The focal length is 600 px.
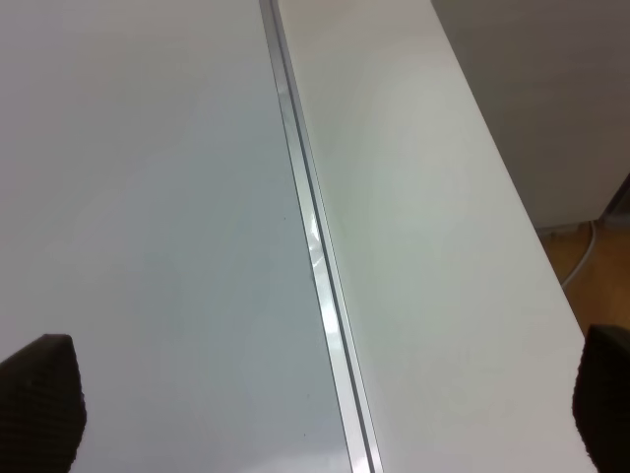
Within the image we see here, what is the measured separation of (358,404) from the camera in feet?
1.140

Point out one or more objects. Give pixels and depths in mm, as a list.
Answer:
- bare white table (422, 247): 420 mm

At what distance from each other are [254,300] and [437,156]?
0.638ft

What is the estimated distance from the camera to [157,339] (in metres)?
0.370

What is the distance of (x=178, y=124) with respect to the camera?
0.492 m

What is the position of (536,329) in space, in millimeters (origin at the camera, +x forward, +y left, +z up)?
(382, -139, -58)

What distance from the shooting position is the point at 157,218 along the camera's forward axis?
0.430m

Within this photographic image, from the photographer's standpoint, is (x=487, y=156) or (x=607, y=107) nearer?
(x=487, y=156)

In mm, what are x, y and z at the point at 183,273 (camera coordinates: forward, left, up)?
(401, 89, -24)

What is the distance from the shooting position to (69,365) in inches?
4.48

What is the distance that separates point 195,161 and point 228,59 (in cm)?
13.2

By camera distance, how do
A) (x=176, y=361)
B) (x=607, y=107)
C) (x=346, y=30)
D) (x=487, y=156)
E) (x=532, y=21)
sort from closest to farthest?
(x=176, y=361) → (x=487, y=156) → (x=346, y=30) → (x=532, y=21) → (x=607, y=107)

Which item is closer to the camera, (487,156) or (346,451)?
(346,451)

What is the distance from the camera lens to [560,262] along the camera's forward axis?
1.297 metres

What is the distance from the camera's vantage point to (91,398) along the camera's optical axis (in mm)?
345

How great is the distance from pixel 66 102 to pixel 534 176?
0.858 meters

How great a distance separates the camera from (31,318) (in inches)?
14.81
